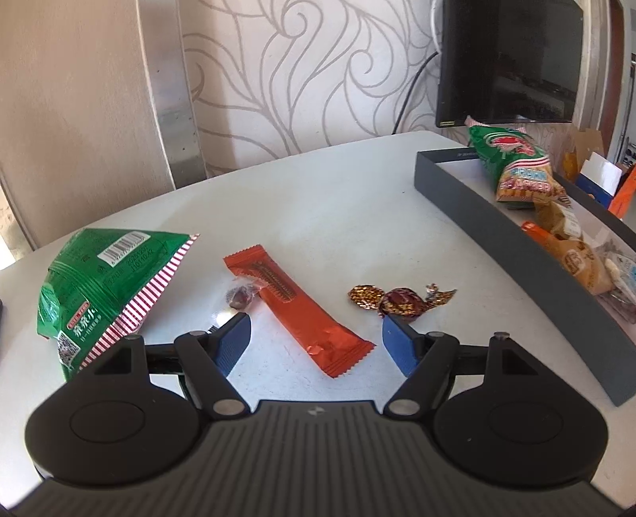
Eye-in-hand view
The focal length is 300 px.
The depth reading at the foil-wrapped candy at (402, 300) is 6.9 in.
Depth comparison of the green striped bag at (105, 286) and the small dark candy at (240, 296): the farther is the small dark candy.
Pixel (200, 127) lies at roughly 16.8 in from the camera.
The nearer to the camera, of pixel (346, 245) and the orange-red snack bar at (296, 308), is the orange-red snack bar at (296, 308).
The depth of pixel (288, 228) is 10.4 in.
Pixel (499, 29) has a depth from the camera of 17.1 in.
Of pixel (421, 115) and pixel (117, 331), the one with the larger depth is pixel (421, 115).
